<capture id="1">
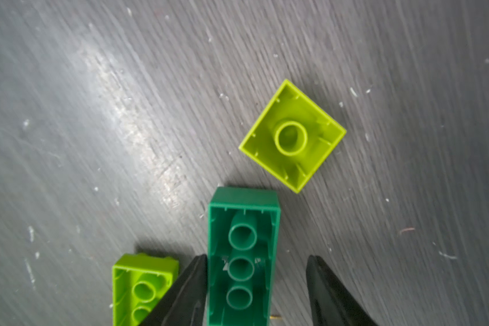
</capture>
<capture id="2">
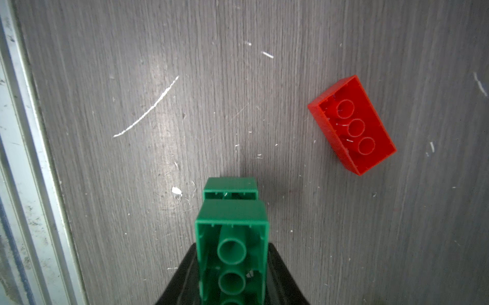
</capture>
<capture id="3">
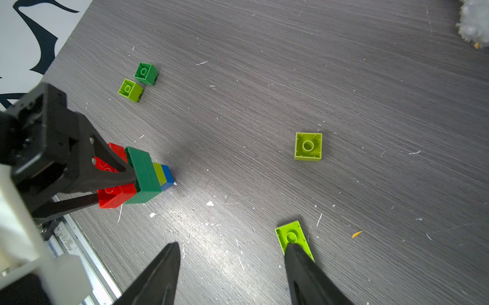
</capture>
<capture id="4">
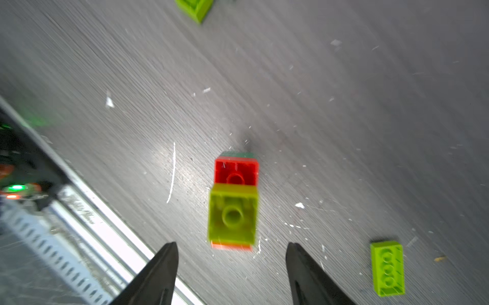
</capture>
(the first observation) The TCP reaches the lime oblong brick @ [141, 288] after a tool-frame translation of 7.0 cm left, 2.6 cm down and 0.4 cm forward.
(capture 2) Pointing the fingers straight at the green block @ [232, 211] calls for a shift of 0.3 cm left and 3.0 cm up.
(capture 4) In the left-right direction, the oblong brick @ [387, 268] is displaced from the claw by 19.3 cm right.
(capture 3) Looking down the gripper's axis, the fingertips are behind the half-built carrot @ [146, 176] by 12.9 cm.
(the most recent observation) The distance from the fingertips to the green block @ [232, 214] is 2.3 cm.
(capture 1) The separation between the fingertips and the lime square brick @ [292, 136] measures 6.0 cm.
